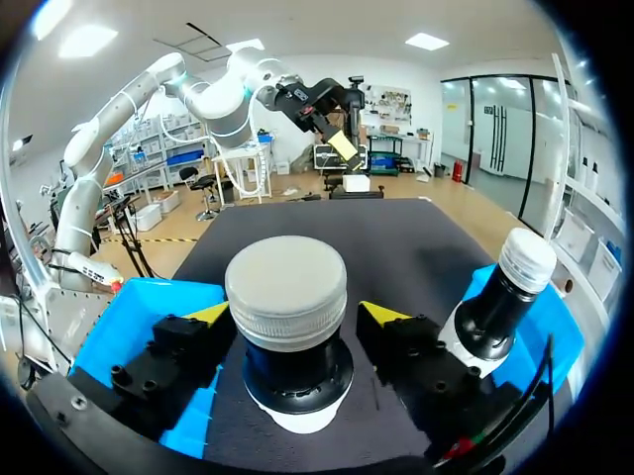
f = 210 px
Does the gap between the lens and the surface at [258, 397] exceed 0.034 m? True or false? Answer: True
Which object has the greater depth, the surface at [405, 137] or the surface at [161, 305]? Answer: The surface at [405, 137]
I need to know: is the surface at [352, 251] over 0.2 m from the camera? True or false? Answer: True
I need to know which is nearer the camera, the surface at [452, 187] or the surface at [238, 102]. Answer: The surface at [238, 102]
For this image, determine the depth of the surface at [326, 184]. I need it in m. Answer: 2.883 m
